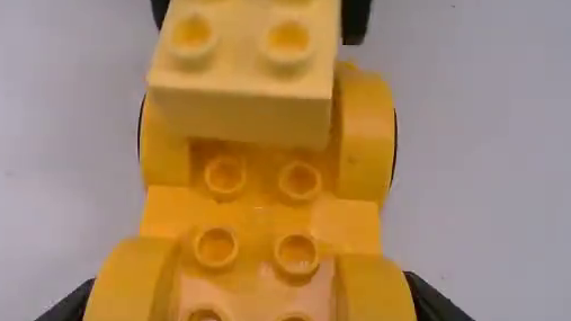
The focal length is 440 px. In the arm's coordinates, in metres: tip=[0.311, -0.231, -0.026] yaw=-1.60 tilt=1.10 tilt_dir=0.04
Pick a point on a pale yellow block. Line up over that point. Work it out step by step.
Pale yellow block: at (250, 51)
Where the gripper would land: (250, 299)
Gap right in the image ≈ 0.006 m
Gap up in the image ≈ 0.030 m
Image right, in the arm's axes = (cos(yaw), sin(yaw)) = (cos(-1.60), sin(-1.60)) = (-0.029, -1.000)
Image up, in the arm's axes = (-sin(yaw), cos(yaw)) = (1.000, -0.029)
Move = gap right × image right + gap up × image up = 0.006 × (-0.029, -1.000) + 0.030 × (1.000, -0.029) = (0.030, -0.007) m
Target = tip + move = (0.311, -0.231) + (0.030, -0.007) = (0.341, -0.238) m
Distance to move = √(0.030² + (-0.007)²) = 0.031 m
Lined up before the move (within 0.02 m)? 0.031 ≥ 0.02, so no
